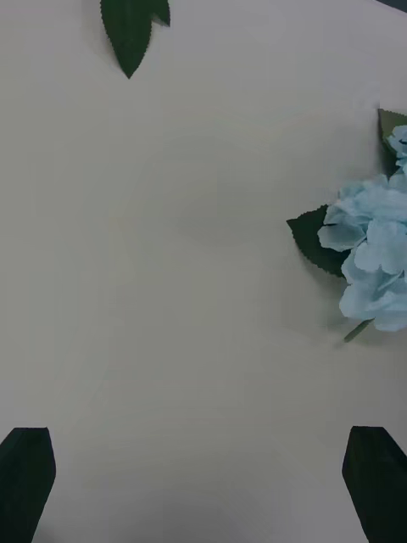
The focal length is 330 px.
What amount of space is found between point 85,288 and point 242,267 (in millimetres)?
140

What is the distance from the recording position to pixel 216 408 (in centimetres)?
30.3

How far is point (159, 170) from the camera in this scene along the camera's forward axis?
0.29 m

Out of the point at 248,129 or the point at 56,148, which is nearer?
the point at 56,148

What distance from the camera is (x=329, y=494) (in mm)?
334

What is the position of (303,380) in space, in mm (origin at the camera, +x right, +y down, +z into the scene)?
(101, 108, 328)

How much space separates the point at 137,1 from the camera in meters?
0.28

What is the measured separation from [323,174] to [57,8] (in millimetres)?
278

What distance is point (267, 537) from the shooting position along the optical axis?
1.035ft

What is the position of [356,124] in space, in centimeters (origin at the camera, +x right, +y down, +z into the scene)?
(16.4, -15.7, 34.9)

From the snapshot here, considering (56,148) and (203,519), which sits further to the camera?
(203,519)

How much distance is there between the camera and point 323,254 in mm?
332

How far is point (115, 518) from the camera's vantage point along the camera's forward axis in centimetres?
27.8

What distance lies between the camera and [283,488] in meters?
0.32

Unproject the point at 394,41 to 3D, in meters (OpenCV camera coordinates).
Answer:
(0.214, -0.255, 0.364)

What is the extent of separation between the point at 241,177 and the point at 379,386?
0.26 metres

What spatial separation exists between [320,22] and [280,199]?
194mm

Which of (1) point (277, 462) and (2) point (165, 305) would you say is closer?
(2) point (165, 305)

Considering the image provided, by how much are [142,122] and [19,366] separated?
0.23 meters

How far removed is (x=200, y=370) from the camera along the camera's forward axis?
0.984 feet

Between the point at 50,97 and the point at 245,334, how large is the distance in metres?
0.26
